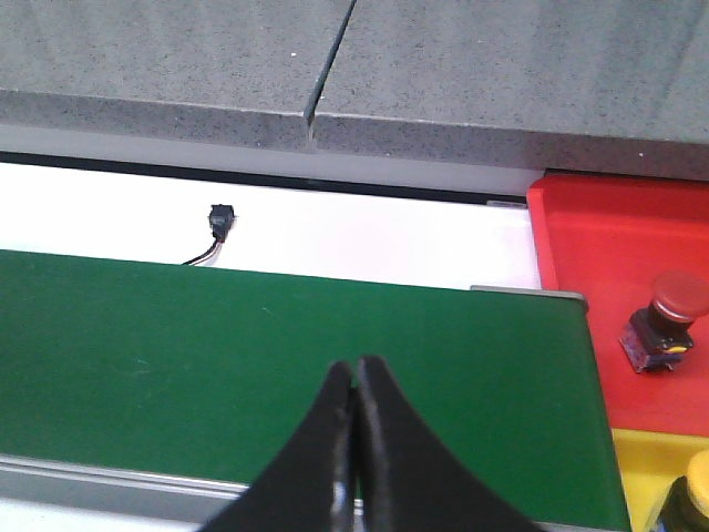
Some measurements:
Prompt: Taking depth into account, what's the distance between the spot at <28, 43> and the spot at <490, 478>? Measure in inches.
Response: I get 24.1 in.

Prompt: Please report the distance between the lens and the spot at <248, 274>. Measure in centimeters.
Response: About 38.8 cm.

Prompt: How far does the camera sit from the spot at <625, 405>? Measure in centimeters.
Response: About 39.6 cm.

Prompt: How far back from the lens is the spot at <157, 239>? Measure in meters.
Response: Its depth is about 0.513 m.

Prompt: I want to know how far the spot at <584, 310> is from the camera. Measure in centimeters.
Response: 36.8 cm, roughly.

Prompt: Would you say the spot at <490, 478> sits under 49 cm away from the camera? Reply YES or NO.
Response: YES

